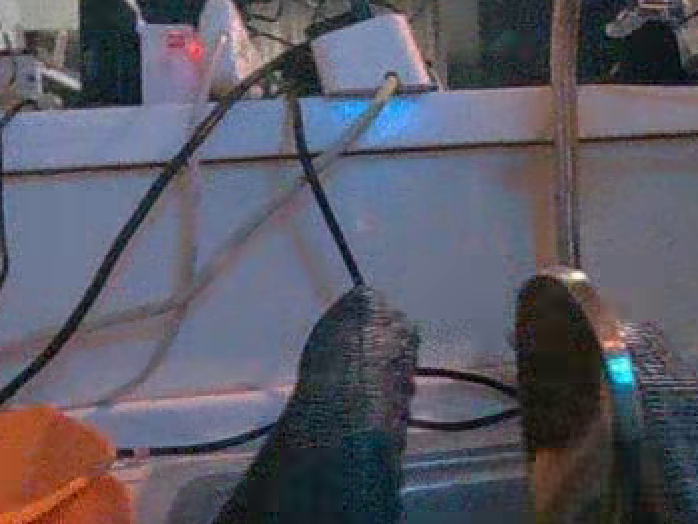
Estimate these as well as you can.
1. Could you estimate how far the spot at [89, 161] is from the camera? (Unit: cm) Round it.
54 centimeters.
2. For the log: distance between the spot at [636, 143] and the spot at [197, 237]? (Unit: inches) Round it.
13 inches.
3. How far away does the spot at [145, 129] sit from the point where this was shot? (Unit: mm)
536 millimeters.
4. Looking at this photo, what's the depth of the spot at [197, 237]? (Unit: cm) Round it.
56 centimeters.
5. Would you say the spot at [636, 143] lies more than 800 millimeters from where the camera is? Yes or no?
No.
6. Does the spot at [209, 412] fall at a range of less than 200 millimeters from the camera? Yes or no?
No.
